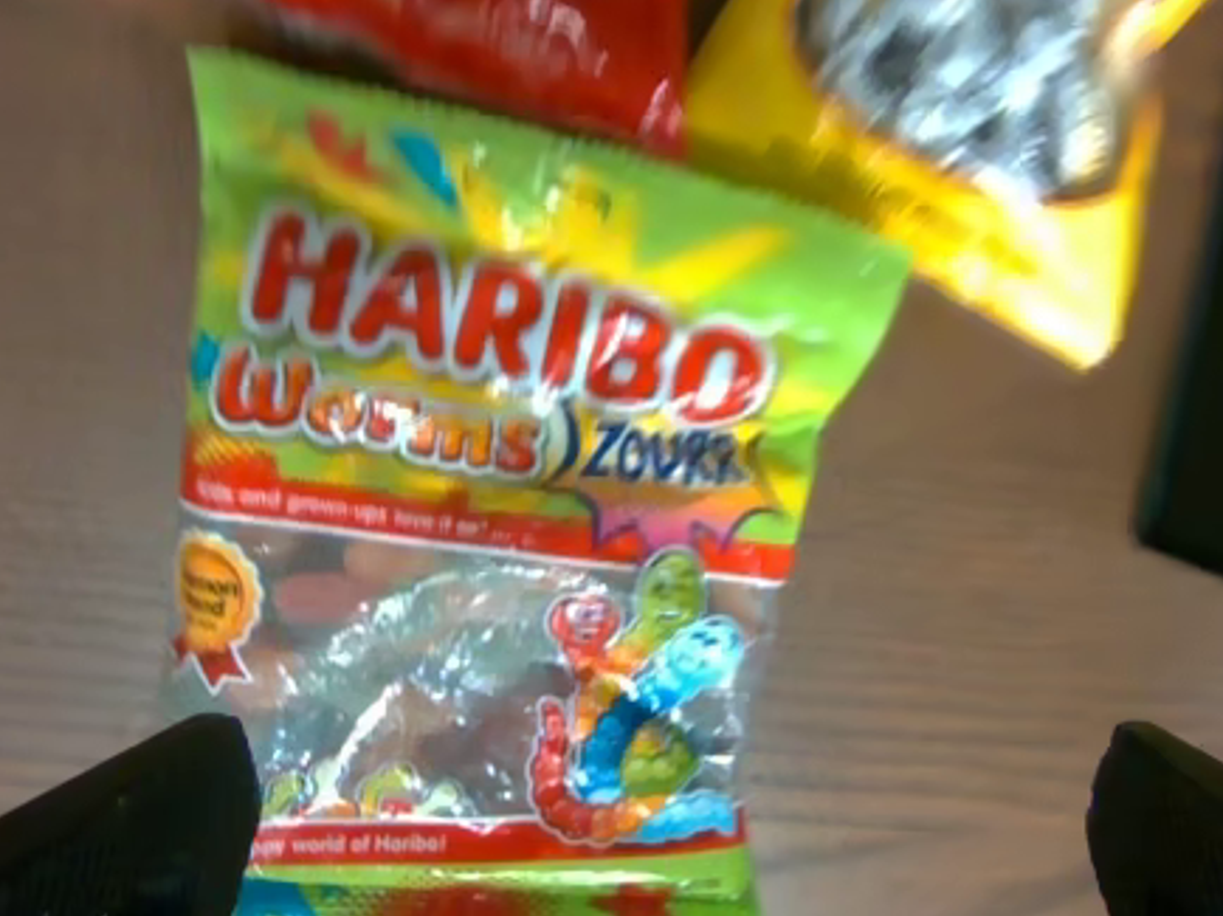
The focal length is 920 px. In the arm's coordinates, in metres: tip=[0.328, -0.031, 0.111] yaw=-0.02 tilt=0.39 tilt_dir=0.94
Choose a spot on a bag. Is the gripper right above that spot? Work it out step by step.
Bag: at (505, 503)
Where the gripper would land: (551, 539)
Error right in the image ≈ -0.009 m
Error up in the image ≈ 0.008 m
Image right, in the arm's axes = (cos(yaw), sin(yaw)) = (cos(-0.02), sin(-0.02)) = (1.000, -0.020)
Image up, in the arm's axes = (-sin(yaw), cos(yaw)) = (0.020, 1.000)
Move = error right × image right + error up × image up = -0.009 × (1.000, -0.020) + 0.008 × (0.020, 1.000) = (-0.009, 0.008) m
New position = tip + move = (0.328, -0.031) + (-0.009, 0.008) = (0.319, -0.023) m
Length of the move = √((-0.009)² + 0.008²) = 0.012 m
Lined up (within 0.02 m)? 0.012 < 0.02, so yes
